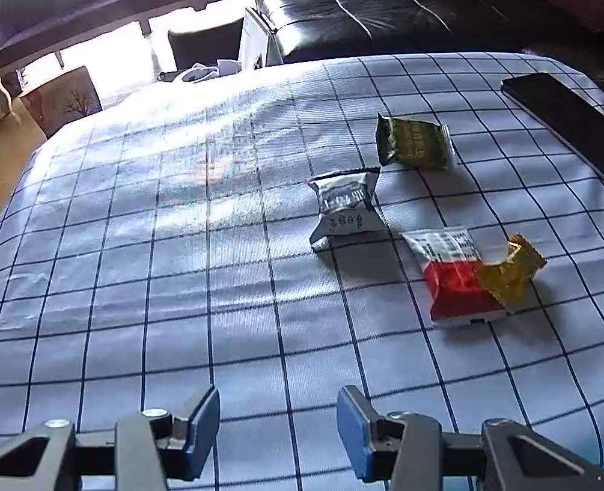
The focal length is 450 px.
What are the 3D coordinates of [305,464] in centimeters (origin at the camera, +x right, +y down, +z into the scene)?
(0.2, 10.7, 20.1)

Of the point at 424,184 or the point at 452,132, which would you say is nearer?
the point at 424,184

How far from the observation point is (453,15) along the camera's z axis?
1.248 meters

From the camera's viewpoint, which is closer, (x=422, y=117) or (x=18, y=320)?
(x=18, y=320)

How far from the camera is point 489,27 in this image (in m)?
1.190

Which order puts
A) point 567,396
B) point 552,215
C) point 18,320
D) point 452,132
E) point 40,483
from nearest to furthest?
point 40,483, point 567,396, point 18,320, point 552,215, point 452,132

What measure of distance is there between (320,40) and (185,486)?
124.4 centimetres

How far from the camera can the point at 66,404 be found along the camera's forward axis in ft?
0.755

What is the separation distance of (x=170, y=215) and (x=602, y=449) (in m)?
0.329

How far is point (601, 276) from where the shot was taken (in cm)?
26.1

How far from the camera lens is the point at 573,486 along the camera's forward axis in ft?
0.196

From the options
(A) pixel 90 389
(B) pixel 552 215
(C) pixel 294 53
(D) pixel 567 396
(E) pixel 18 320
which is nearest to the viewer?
(D) pixel 567 396

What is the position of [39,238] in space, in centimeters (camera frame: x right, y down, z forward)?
(-21.6, -0.9, 32.7)

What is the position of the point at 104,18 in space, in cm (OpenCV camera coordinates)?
(-106.2, -127.9, 208.4)

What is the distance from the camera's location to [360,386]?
22.8 centimetres

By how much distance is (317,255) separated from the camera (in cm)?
29.1

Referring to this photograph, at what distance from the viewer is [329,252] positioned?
0.293m

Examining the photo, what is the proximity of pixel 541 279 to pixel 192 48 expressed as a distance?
170.1 centimetres

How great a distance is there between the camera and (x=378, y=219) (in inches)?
11.29

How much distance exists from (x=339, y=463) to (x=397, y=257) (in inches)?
5.40

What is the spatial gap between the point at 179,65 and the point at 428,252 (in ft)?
5.671

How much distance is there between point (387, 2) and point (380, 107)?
1266 mm

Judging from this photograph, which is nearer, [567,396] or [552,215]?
[567,396]
